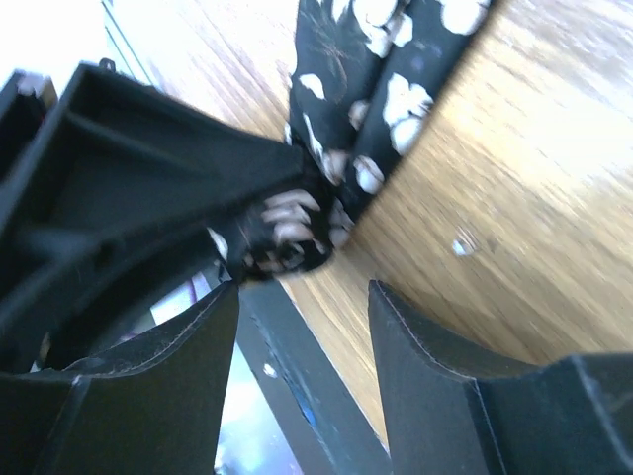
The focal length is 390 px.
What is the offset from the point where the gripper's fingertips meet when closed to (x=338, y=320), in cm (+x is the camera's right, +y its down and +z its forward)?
(1.5, 1.8, 3.4)

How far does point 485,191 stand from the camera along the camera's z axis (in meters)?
0.101

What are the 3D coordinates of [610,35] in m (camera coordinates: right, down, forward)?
(0.054, -0.038, 0.071)

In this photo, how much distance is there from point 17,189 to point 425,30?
110mm

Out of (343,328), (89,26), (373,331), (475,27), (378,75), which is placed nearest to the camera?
(475,27)

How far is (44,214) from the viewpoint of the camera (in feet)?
0.350

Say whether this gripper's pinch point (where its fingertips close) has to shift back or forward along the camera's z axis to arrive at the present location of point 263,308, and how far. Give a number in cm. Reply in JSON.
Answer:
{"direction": "forward", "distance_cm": 11.3}

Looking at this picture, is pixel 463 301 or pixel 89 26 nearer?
pixel 463 301

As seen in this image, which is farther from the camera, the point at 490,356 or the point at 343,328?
the point at 343,328

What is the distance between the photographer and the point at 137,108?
0.134 metres

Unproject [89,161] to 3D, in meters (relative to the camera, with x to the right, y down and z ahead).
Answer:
(-0.073, -0.025, 0.122)

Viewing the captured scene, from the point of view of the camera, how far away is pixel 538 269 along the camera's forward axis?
0.310 feet

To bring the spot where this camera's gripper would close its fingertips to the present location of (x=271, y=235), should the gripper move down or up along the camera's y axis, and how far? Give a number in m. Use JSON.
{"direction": "up", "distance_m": 0.021}

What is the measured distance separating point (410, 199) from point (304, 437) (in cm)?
20.2

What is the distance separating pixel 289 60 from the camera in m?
0.162

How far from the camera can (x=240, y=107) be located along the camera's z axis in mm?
213

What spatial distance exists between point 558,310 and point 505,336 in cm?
1.8

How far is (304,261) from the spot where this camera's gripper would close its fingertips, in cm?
1.2

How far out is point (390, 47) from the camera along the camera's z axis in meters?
0.106

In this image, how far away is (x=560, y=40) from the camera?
0.078m

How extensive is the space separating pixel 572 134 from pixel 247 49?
157 millimetres

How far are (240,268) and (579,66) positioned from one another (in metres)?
0.112

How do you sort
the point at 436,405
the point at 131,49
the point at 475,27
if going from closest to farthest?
the point at 436,405
the point at 475,27
the point at 131,49

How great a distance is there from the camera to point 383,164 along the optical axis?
0.124m

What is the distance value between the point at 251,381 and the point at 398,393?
25.0 cm

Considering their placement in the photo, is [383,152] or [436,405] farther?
[383,152]

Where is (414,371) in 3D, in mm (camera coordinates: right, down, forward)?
(20, 27, 80)
